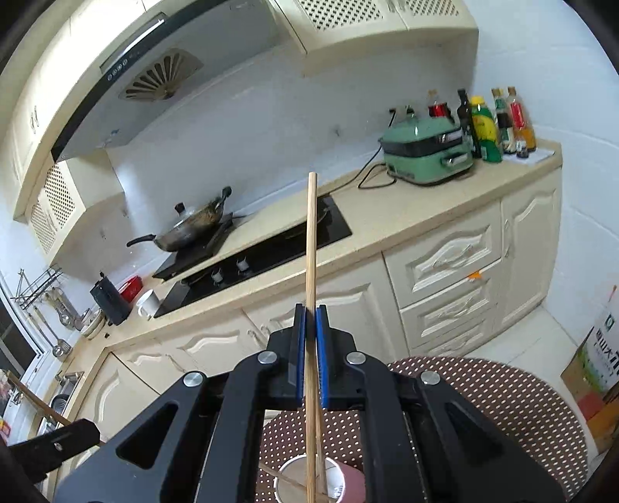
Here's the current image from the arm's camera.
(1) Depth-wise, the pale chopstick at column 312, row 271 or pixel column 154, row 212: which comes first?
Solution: pale chopstick at column 312, row 271
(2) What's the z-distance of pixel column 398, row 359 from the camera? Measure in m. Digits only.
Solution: 0.775
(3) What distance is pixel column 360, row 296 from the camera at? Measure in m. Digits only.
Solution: 0.621
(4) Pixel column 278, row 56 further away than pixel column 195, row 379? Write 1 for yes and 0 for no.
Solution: 1
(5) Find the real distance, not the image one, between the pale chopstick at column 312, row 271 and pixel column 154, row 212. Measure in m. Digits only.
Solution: 1.244
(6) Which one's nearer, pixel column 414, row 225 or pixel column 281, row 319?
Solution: pixel column 414, row 225
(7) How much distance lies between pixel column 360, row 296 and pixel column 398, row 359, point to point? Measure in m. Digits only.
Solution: 0.371
